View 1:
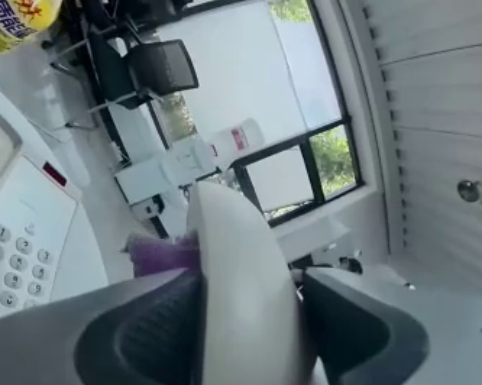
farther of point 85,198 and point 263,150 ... point 263,150
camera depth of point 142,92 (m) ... 1.24
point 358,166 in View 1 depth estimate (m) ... 2.71
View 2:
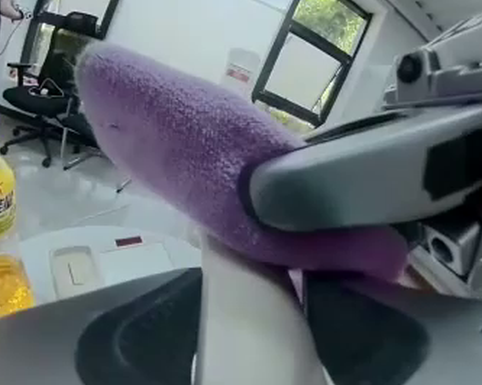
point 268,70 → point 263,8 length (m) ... 0.68
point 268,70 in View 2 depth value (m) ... 2.09
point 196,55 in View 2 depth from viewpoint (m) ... 1.94
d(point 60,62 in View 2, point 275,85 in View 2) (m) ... 2.14
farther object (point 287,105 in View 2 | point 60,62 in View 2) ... point 287,105 in View 2
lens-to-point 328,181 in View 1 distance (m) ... 2.74
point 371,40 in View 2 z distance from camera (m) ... 1.86
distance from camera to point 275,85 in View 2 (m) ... 2.23
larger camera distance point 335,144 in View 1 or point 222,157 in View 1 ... point 335,144 in View 1
